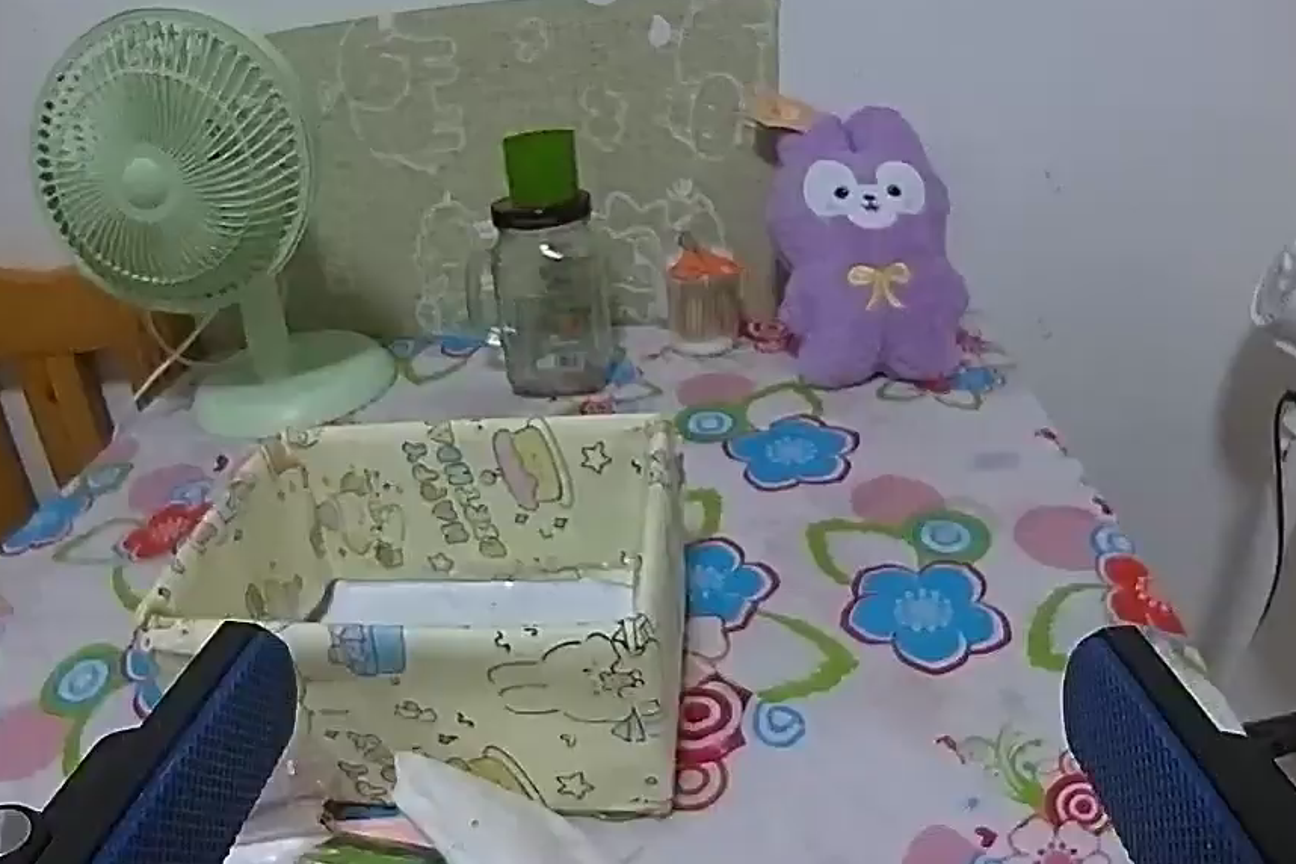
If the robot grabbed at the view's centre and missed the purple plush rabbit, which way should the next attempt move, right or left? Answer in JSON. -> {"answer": "right"}
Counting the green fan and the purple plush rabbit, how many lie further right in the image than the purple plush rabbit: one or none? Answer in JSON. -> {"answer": "none"}
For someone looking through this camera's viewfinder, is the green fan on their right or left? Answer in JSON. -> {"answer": "left"}
